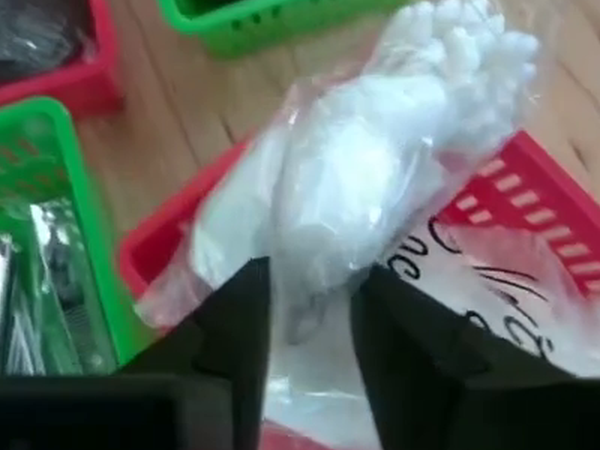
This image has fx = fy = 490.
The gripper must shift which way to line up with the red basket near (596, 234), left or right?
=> Right.
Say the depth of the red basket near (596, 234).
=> Approx. 13.4 cm.
